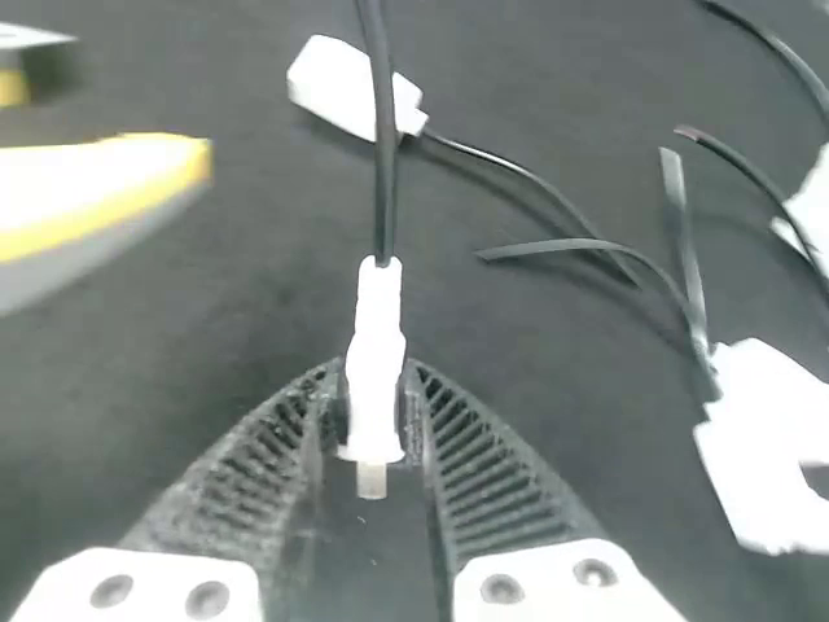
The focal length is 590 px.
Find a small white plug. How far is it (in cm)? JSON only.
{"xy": [376, 355], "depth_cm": 12.7}
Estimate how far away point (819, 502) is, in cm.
24.7
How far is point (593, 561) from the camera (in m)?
0.08
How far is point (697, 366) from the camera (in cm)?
27.1
